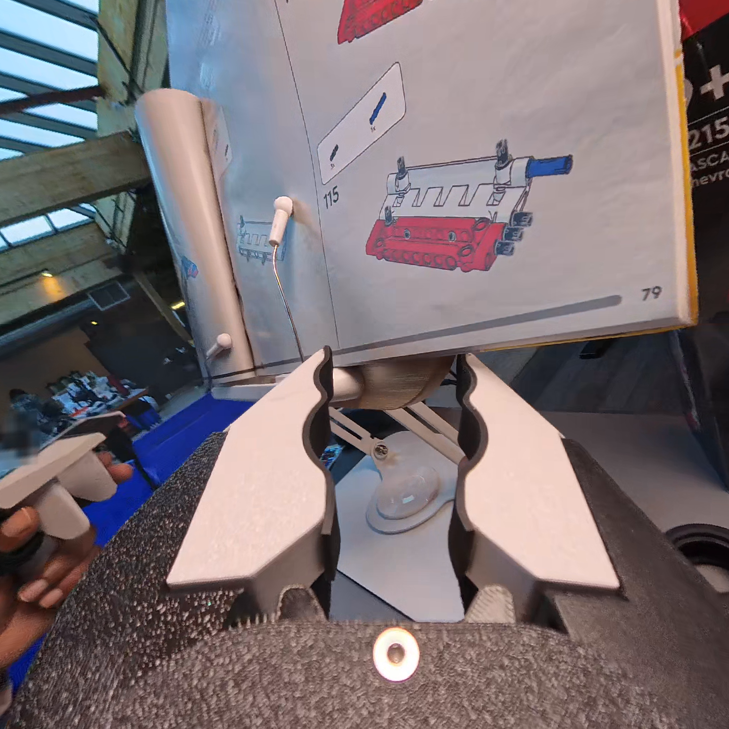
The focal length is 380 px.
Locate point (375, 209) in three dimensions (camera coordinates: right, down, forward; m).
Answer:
(0.005, -0.058, 0.148)

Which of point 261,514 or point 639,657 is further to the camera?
point 261,514

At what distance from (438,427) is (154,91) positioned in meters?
0.287

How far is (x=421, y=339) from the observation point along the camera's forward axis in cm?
13.4

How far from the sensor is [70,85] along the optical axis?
5363 millimetres

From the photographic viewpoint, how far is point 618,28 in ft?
0.266

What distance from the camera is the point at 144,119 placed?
10.94 inches

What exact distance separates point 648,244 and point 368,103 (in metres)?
0.112

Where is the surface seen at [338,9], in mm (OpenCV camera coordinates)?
(-9, -132, 153)

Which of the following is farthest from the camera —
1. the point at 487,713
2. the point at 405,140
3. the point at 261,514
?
the point at 405,140

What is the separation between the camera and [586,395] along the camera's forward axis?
4.548ft

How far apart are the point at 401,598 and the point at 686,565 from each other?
8.82 inches

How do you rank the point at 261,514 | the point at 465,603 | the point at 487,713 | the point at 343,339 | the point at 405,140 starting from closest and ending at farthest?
1. the point at 487,713
2. the point at 261,514
3. the point at 405,140
4. the point at 343,339
5. the point at 465,603

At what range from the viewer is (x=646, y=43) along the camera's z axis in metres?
0.078

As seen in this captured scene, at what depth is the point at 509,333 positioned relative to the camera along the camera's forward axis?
0.107 metres

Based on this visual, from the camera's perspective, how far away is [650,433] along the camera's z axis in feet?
0.834

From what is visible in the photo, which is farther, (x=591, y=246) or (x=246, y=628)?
(x=591, y=246)

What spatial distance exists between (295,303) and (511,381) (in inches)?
72.97

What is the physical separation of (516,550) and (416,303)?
9.1 cm

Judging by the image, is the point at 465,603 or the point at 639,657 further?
the point at 465,603

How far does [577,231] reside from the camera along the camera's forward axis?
91mm

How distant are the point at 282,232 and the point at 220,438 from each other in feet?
0.446

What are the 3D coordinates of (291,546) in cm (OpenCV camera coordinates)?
(-1.2, 3.2, 6.6)
